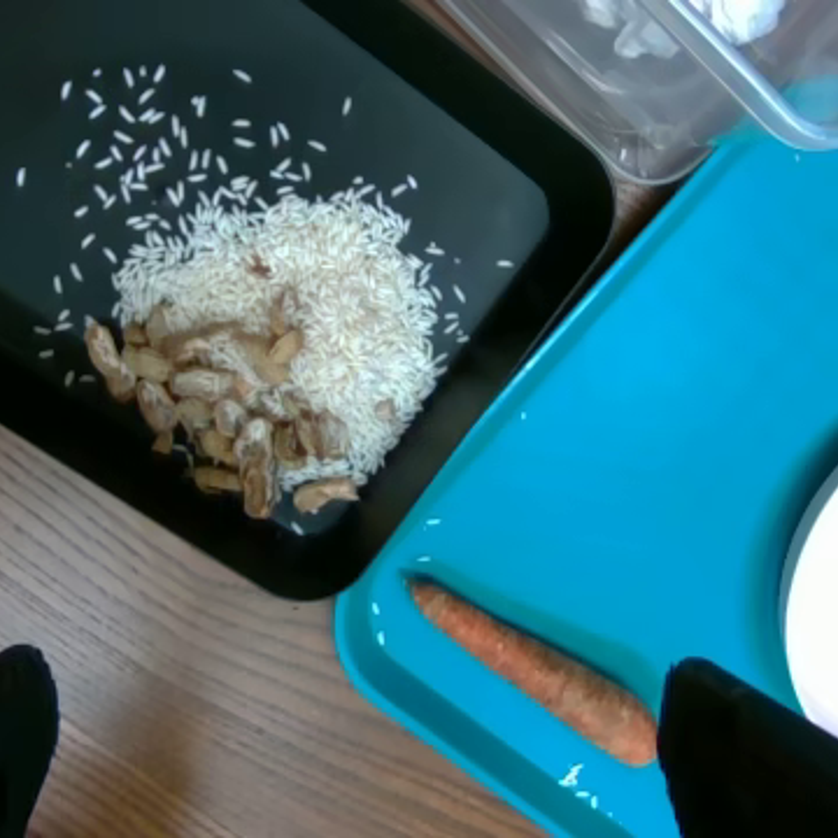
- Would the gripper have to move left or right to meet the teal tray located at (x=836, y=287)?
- right
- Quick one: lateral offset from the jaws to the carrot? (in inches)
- right 3.5 inches
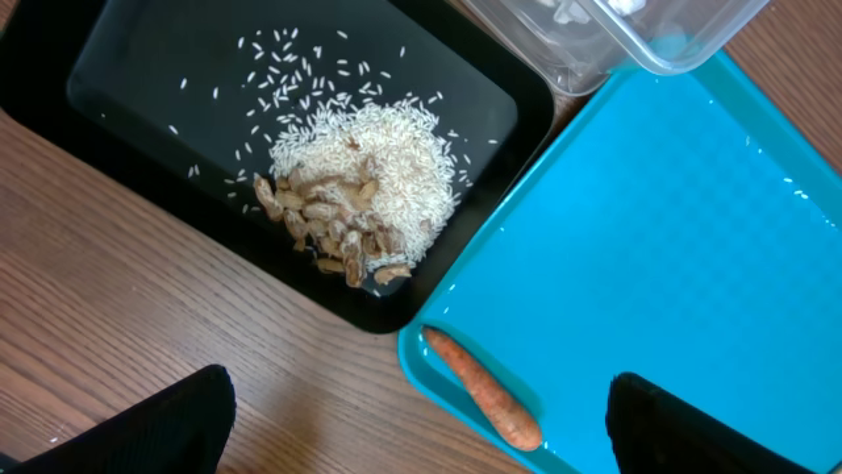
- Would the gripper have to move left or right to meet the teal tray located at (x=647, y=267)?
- right
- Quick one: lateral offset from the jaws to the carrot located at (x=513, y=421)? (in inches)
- right 2.6 inches
